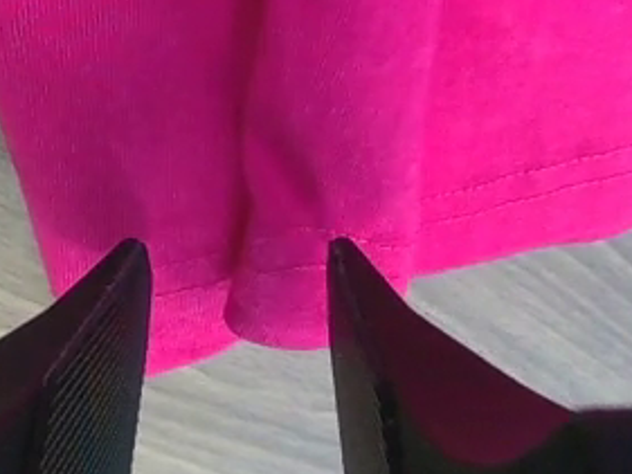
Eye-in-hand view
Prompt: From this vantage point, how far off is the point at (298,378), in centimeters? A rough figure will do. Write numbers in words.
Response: Twenty-one centimetres.

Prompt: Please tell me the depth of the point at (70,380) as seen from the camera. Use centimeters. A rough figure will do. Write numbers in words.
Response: Nine centimetres.

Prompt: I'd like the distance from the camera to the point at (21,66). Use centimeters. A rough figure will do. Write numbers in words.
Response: Thirteen centimetres.

